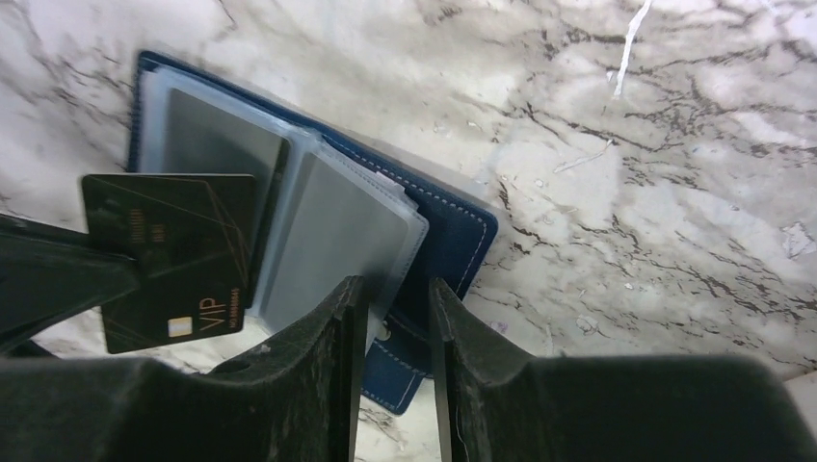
[INFO] the card holder at column 461, row 235 left-right relation to gripper: Right.
[INFO] depth at the card holder at column 461, row 235: 15.5 centimeters.
[INFO] the credit card at column 171, row 220 distance (gripper tips): 8.6 centimeters.
